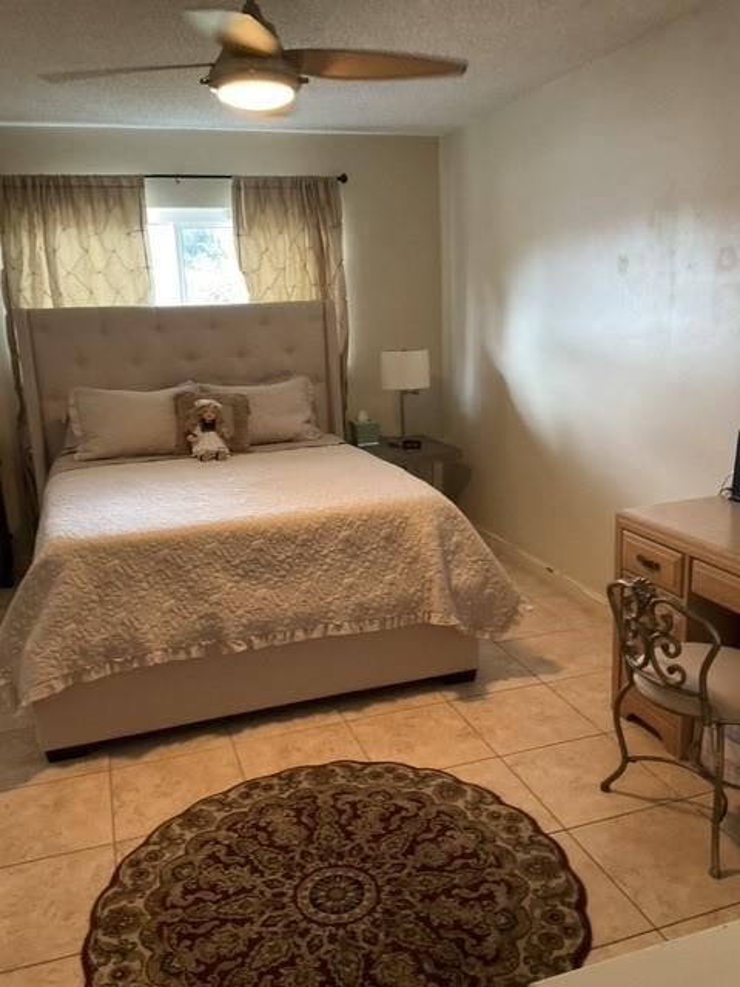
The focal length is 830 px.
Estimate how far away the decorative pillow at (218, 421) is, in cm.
454.0
